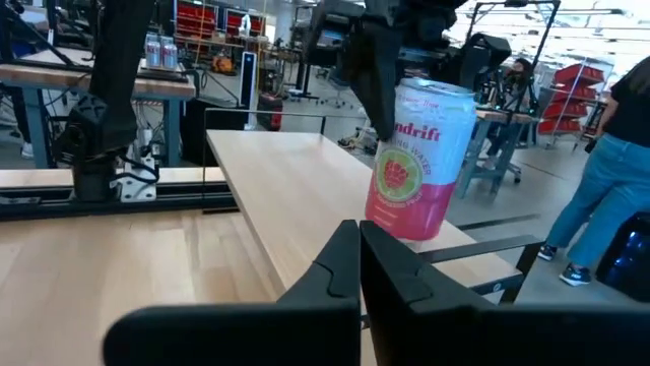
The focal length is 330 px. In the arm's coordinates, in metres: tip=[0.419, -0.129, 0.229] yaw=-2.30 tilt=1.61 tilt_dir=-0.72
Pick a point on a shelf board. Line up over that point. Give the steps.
Shelf board: pixel (304, 193)
Where the gripper would land: below the image
Offset right in the image ≈ -0.021 m
Offset up in the image ≈ 0.224 m
Image right, in the arm's axes = (cos(yaw), sin(yaw)) = (cos(-2.30), sin(-2.30)) = (-0.666, -0.746)
Image up, in the arm's axes = (-sin(yaw), cos(yaw)) = (0.746, -0.666)
Move = offset right · image right + offset up · image up = -0.021 · (-0.666, -0.746) + 0.224 · (0.746, -0.666) = (0.181, -0.134) m
New position = tip + move = (0.419, -0.129) + (0.181, -0.134) = (0.600, -0.263) m
Distance to move = √(0.181² + (-0.134)²) = 0.225 m
Lined up before moving (within 0.02 m)? 0.225 ≥ 0.02, so no
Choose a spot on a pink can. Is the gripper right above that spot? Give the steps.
Pink can: pixel (418, 162)
Where the gripper would land: below the image
Offset right in the image ≈ 0.058 m
Offset up in the image ≈ 0.132 m
Image right, in the arm's axes = (cos(yaw), sin(yaw)) = (cos(-2.30), sin(-2.30)) = (-0.666, -0.746)
Image up, in the arm's axes = (-sin(yaw), cos(yaw)) = (0.746, -0.666)
Move = offset right · image right + offset up · image up = 0.058 · (-0.666, -0.746) + 0.132 · (0.746, -0.666) = (0.060, -0.131) m
New position = tip + move = (0.419, -0.129) + (0.060, -0.131) = (0.479, -0.260) m
Distance to move = √(0.060² + (-0.131)²) = 0.144 m
Lined up (within 0.02 m)? 0.144 ≥ 0.02, so no
